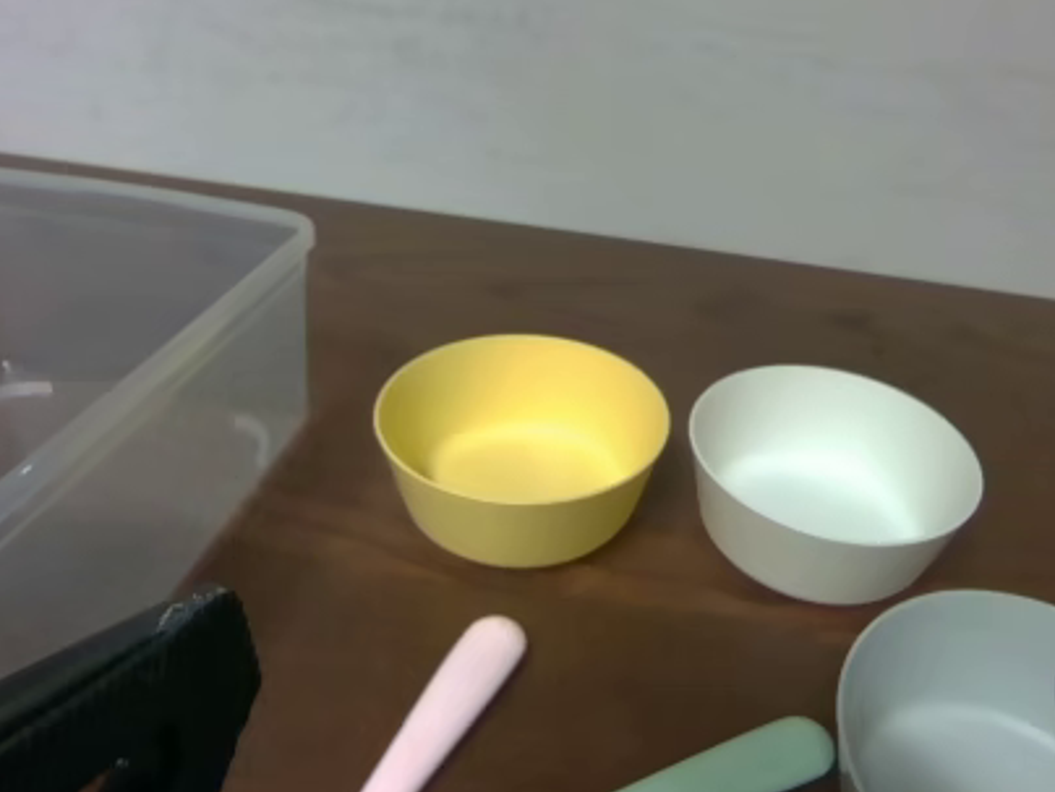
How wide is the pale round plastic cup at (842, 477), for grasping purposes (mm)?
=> About 110 mm.
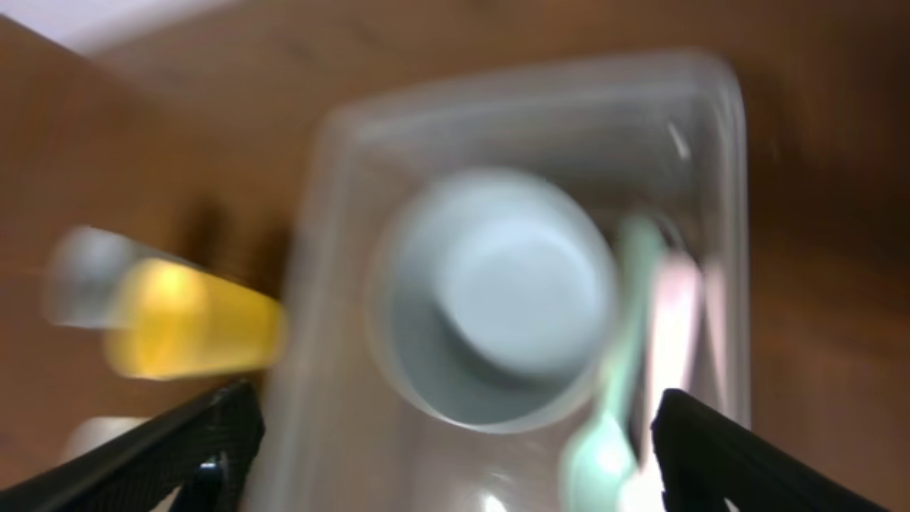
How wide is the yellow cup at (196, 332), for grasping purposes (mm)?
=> About 70 mm.
